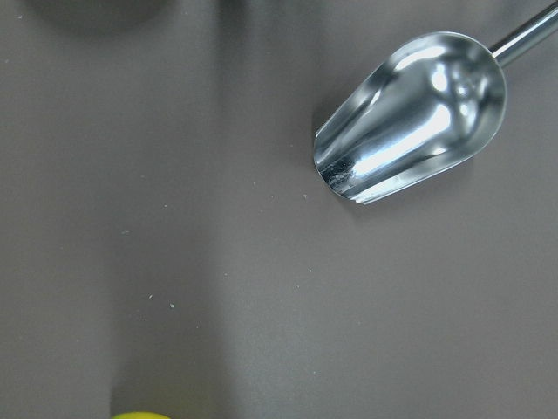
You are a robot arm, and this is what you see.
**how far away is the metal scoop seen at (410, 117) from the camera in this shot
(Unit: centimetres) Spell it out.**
thirty-two centimetres

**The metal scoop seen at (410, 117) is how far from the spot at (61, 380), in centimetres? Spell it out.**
thirty-six centimetres

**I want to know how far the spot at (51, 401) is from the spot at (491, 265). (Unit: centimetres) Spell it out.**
thirty-nine centimetres

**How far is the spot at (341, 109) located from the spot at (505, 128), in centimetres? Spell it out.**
fourteen centimetres

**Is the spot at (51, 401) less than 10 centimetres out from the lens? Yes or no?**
no

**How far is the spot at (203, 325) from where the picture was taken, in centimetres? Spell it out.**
thirty-four centimetres

